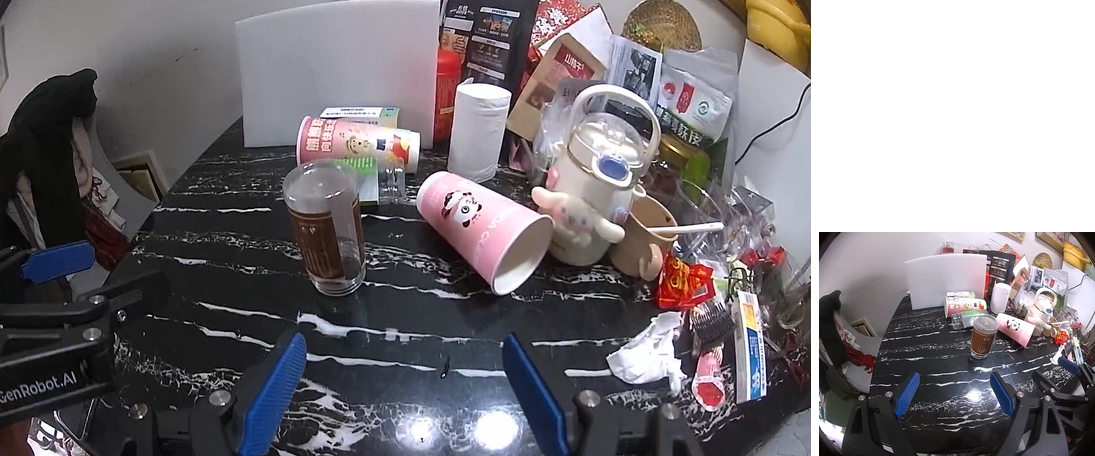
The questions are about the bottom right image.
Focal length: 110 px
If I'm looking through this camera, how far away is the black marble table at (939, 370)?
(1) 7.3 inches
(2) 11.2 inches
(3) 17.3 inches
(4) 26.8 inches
(2)
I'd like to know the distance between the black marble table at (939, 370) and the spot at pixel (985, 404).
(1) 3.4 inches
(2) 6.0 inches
(2)
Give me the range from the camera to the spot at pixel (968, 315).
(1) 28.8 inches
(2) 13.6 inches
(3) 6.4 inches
(2)
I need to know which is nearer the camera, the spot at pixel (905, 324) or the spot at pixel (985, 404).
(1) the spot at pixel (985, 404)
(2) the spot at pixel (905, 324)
(1)
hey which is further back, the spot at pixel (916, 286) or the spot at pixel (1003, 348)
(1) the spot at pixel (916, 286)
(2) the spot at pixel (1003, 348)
(1)
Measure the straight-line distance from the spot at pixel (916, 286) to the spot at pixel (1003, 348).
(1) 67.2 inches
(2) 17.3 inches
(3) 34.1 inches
(2)
